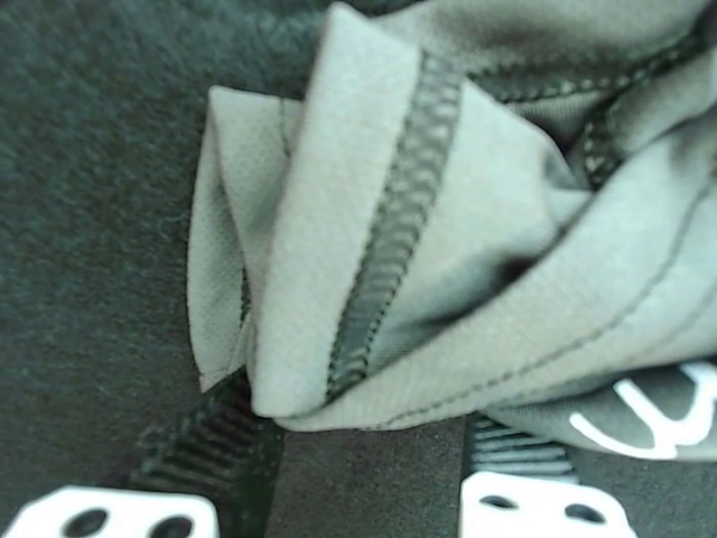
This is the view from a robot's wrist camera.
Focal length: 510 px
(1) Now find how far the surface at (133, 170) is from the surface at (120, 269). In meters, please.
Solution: Straight line: 0.024 metres.
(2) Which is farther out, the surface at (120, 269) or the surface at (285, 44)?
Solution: Looks like the surface at (120, 269).
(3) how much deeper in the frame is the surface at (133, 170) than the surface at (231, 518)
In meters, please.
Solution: 0.026 metres behind.
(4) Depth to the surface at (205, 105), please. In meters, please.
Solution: Roughly 0.099 metres from the viewpoint.
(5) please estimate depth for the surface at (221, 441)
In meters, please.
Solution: It's roughly 0.090 metres from the lens.
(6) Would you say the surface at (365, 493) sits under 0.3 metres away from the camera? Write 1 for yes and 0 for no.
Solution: 1
